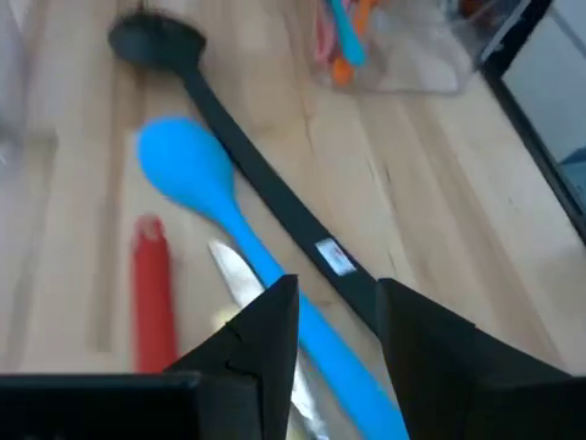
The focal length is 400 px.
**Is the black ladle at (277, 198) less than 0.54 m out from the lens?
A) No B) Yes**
B

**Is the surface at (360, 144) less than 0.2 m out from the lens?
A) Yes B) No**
B

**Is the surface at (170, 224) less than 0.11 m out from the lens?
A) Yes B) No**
B

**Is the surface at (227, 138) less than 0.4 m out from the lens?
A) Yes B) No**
A

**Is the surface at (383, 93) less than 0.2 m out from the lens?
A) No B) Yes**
A

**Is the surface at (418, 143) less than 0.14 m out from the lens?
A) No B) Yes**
A

